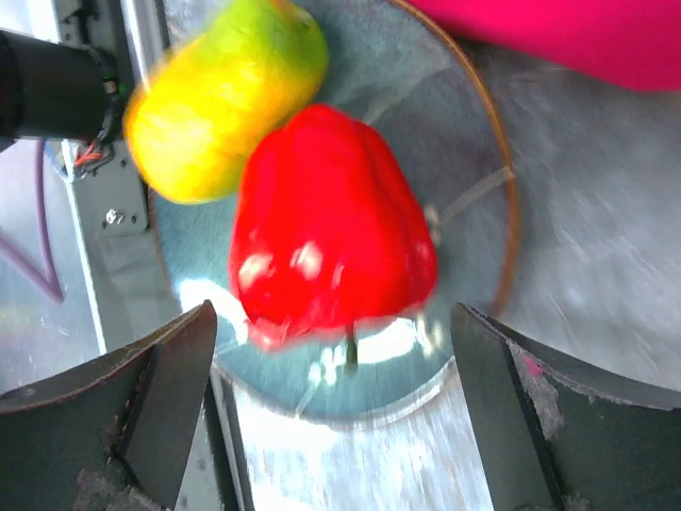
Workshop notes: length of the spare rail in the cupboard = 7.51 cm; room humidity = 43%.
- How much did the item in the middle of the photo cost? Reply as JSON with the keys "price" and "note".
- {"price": null, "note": "The price can't be told from the photo."}
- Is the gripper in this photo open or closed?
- It is open
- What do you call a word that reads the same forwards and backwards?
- A palindrome
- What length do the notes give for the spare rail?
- 7.51 cm
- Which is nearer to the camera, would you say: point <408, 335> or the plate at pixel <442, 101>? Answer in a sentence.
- The plate at pixel <442, 101> is nearer the lens.
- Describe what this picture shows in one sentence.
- A shiny red pepper and a yellow-green mango lie on a round, grey-blue plate-like surface with a brown rim, with two dark gripper jaws in the foreground and something bright pink at the top right.
